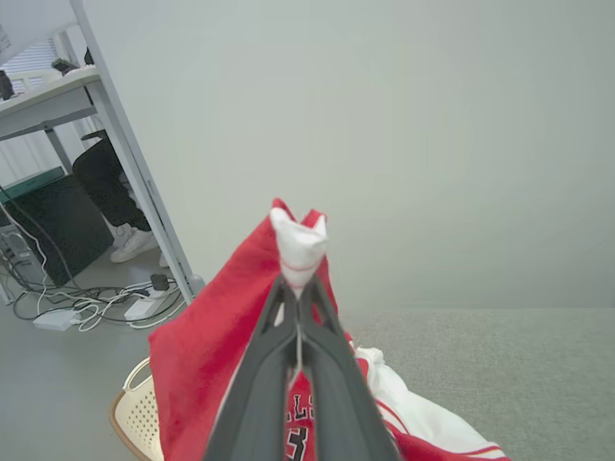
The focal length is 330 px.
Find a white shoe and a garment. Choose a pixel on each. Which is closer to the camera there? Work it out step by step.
White shoe: pixel (141, 242), depth ≈ 183.4 cm
Garment: pixel (96, 164), depth ≈ 153.2 cm
Compare the depths: 153.2 < 183.4
Closer: garment
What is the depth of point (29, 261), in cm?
153.3
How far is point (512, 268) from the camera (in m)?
0.637
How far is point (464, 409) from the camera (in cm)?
27.1
